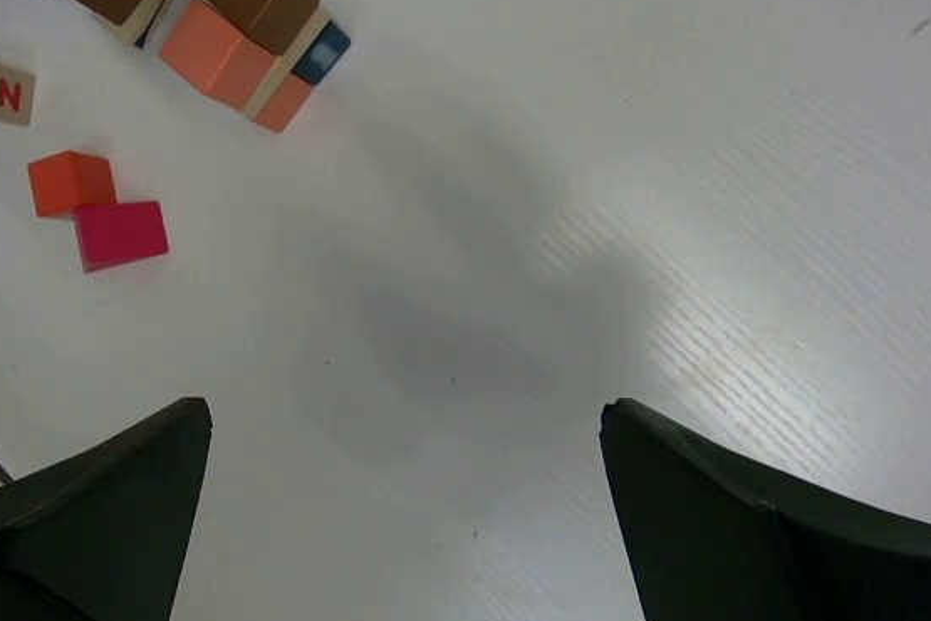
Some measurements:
To get the magenta block at x=114, y=234 out of the picture by the shortest sideways route, do I slide it left or right?
Left
Suppose the red-orange cube at x=71, y=180 and a cup placed at the exact middle of the image trade positions. Which way does the red-orange cube at x=71, y=180 travel, right or left?
Right
From which side should air be blown at the red-orange cube at x=71, y=180 to move it away from the photo's middle, left or right?
Right
